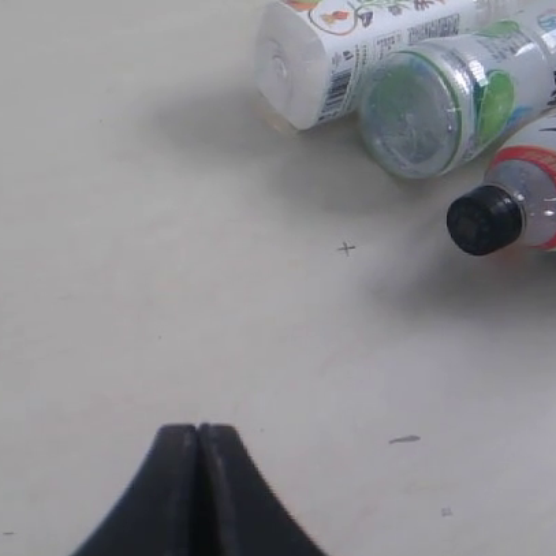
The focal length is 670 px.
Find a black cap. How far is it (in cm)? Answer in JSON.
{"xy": [482, 221], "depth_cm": 30.8}
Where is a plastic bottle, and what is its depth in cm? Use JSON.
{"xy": [443, 99], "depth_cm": 33.1}
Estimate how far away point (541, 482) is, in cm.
27.9
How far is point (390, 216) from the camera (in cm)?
36.4
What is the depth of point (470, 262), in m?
0.35
